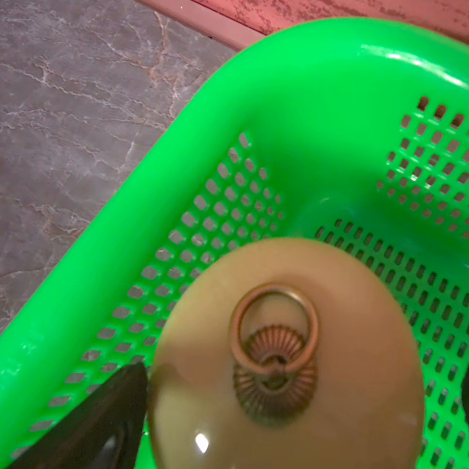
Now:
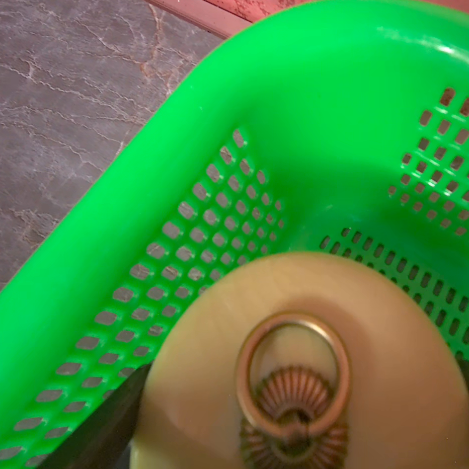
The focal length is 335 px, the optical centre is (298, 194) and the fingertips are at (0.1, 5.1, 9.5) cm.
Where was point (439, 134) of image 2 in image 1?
[418, 135]
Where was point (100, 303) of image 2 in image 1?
[131, 280]
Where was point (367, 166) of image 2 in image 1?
[357, 163]
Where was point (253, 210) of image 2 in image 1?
[256, 203]
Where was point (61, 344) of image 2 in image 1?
[101, 313]
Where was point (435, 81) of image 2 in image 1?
[413, 91]
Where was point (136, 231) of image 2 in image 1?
[160, 220]
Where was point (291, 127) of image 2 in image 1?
[290, 130]
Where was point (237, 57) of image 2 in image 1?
[244, 71]
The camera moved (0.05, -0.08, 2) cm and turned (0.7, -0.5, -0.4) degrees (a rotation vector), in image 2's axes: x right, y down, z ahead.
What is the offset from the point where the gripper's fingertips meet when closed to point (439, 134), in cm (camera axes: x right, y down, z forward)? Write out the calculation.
Same point in image 1: (418, 135)
Lens distortion: small
Without the rotation = (418, 135) rotated by (-0.7, 0.5, 0.4) degrees = (421, 140)
Shift in x = 421 − 439 = -18 px
Pixels from centre = 421 − 298 = 123 px
Depth = (focal length × move right − pixels from centre × move ahead) / shift = (335 × 0.05 − 123 × 2) / (-18) = (16.75 − 246) / (-18) = -229.25 / (-18) = 12.7 cm
Right of the camera ≈ 5.4 cm
Down from the camera ≈ -2.1 cm
Offset = (right, down, depth) − fingertips = (5.4, -2.1, 12.7) − (0.1, 5.1, 9.5) = (5.3, -7.2, 3.2) cm
Between the fingers? no
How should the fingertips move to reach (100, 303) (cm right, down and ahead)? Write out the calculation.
Same point in image 1: (131, 280)
Lens distortion: small
Without the rotation = (131, 280) rotated by (-0.7, 0.5, 0.4) degrees = (134, 283)
Shift in x = 134 − 100 = 34 px
Pixels from centre = 134 − 298 = -164 px
Depth = (focal length × move right − pixels from centre × move ahead) / shift = (335 × 0.05 − (-164) × 2) / 34 = (16.75 − (-328)) / 34 = 344.75 / 34 = 10.1 cm
Right of the camera ≈ -6.0 cm
Down from the camera ≈ 3.1 cm
Offset = (right, down, depth) − fingertips = (-6.0, 3.1, 10.1) − (0.1, 5.1, 9.5) = (-6.1, -2.0, 0.6) cm
Between the fingers? no
